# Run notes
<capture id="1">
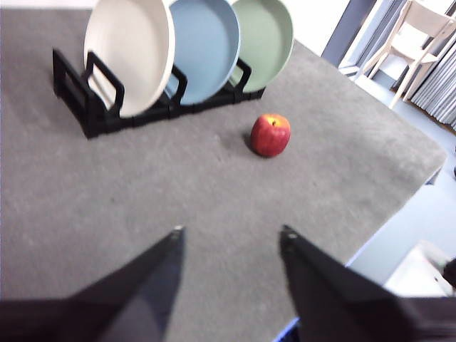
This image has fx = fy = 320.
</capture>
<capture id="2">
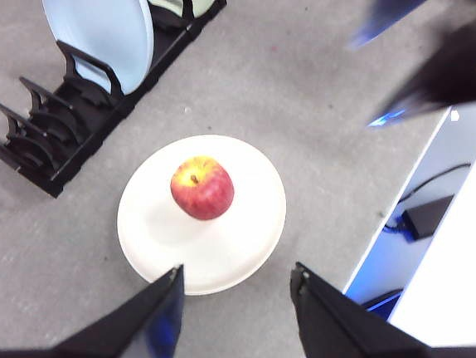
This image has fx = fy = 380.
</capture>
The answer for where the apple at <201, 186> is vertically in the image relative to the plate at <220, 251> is up.
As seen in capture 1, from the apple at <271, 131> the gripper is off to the left.
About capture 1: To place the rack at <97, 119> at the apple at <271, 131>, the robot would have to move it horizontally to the right in the image.
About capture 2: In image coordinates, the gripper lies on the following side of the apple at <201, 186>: right.
